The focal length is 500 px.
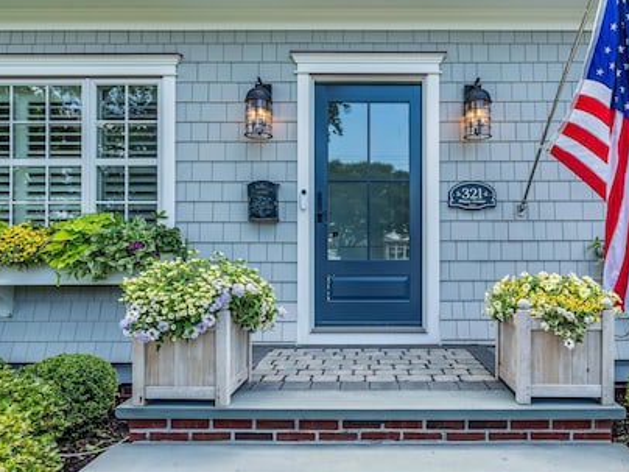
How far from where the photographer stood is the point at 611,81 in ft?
8.84

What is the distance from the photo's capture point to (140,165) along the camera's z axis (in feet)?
14.5

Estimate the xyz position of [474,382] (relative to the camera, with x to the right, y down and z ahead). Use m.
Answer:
(1.01, 0.93, 3.02)

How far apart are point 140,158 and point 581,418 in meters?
3.86

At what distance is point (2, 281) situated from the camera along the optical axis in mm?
4148

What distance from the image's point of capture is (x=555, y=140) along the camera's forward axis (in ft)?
9.99

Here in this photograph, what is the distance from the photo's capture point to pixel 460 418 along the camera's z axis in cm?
261

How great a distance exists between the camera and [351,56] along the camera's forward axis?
4234 mm

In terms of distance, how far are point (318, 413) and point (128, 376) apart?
2.18 m

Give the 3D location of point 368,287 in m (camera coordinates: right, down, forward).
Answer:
(0.48, 0.45, 4.25)

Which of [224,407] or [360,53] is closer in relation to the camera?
[224,407]

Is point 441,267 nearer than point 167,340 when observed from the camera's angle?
No

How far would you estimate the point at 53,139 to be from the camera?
4.51 metres

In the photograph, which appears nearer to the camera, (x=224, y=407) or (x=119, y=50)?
(x=224, y=407)

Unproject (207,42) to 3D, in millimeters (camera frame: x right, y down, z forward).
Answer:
(-885, -1632, 4385)

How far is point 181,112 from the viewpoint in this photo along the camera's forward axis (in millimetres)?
4386

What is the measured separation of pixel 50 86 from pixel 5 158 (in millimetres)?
722

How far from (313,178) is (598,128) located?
2252 millimetres

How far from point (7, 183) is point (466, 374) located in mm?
4086

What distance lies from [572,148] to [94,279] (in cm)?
363

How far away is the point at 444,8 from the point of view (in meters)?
4.15
